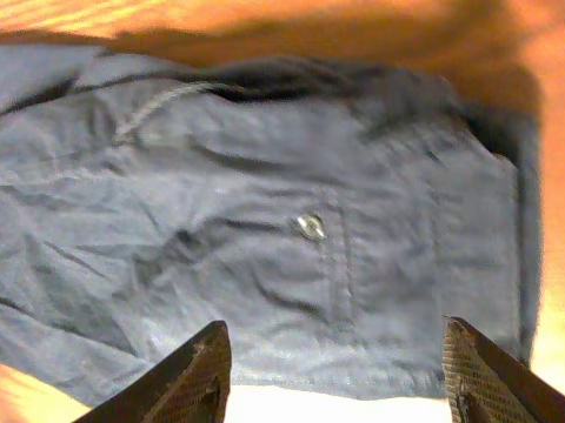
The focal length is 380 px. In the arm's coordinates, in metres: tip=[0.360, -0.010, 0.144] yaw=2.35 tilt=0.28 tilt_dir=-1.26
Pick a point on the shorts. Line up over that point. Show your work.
Shorts: at (256, 212)
Going straight down, the gripper lands at: (394, 201)
Offset right in the picture ≈ -0.090 m
Offset up in the picture ≈ -0.016 m
Picture right, in the arm's axes = (cos(yaw), sin(yaw)) = (cos(2.35), sin(2.35)) = (-0.703, 0.711)
Picture up, in the arm's axes = (-sin(yaw), cos(yaw)) = (-0.711, -0.703)
Move = offset right × picture right + offset up × picture up = -0.090 × (-0.703, 0.711) + (-0.016) × (-0.711, -0.703) = (0.075, -0.053) m
New position = tip + move = (0.360, -0.010) + (0.075, -0.053) = (0.435, -0.063) m
Distance to move = √(0.075² + (-0.053)²) = 0.092 m
Lined up already (within 0.02 m)? 0.092 ≥ 0.02, so no
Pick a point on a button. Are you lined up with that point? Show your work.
Button: at (310, 226)
Going straight down, the gripper lands at: (394, 201)
Offset right in the picture ≈ -0.051 m
Offset up in the picture ≈ -0.021 m
Picture right, in the arm's axes = (cos(yaw), sin(yaw)) = (cos(2.35), sin(2.35)) = (-0.703, 0.711)
Picture up, in the arm's axes = (-sin(yaw), cos(yaw)) = (-0.711, -0.703)
Move = offset right × picture right + offset up × picture up = -0.051 × (-0.703, 0.711) + (-0.021) × (-0.711, -0.703) = (0.051, -0.021) m
New position = tip + move = (0.360, -0.010) + (0.051, -0.021) = (0.411, -0.031) m
Distance to move = √(0.051² + (-0.021)²) = 0.055 m
Lined up (within 0.02 m)? 0.055 ≥ 0.02, so no
